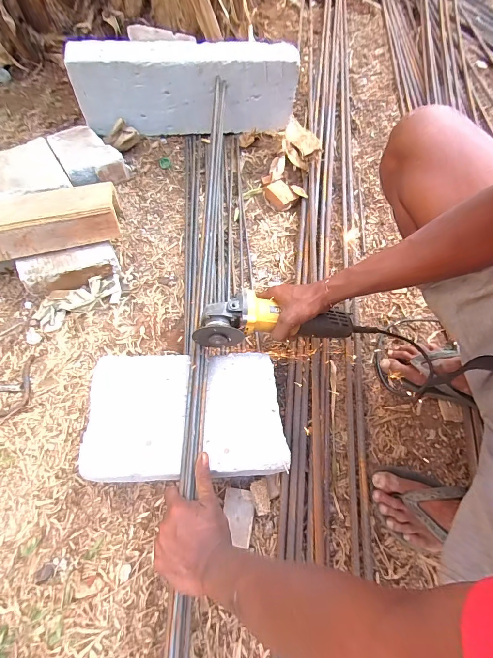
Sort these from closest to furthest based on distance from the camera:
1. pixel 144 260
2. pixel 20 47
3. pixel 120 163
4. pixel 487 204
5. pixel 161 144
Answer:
pixel 487 204
pixel 144 260
pixel 120 163
pixel 161 144
pixel 20 47

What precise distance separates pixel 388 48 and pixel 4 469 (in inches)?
78.13

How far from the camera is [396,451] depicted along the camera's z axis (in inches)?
23.99

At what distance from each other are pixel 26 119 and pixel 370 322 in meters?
1.300

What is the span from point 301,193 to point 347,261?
245 mm

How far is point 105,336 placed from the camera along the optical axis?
722 mm

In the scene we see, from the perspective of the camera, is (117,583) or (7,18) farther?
(7,18)

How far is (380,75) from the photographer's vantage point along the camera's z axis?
1315 mm

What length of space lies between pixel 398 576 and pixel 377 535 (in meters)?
0.057

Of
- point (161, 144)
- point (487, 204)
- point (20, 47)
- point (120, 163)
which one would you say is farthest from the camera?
point (20, 47)

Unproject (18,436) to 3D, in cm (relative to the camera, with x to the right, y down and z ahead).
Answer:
(-43.0, 20.3, 61.2)

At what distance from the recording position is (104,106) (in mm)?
925

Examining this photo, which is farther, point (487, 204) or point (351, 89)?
point (351, 89)

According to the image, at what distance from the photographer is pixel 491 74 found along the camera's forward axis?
4.471 ft

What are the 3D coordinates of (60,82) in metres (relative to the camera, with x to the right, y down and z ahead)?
(-0.661, -0.877, 1.158)

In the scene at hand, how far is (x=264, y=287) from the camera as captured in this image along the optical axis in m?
0.789

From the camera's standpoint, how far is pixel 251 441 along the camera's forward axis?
0.517m

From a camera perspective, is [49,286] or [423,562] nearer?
[423,562]

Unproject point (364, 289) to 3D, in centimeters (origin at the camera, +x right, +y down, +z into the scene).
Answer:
(17.7, -5.9, 48.8)

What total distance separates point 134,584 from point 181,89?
45.17 inches

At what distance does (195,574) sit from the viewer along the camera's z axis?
0.401m

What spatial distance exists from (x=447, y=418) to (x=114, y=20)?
1554mm

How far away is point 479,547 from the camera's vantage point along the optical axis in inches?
11.24
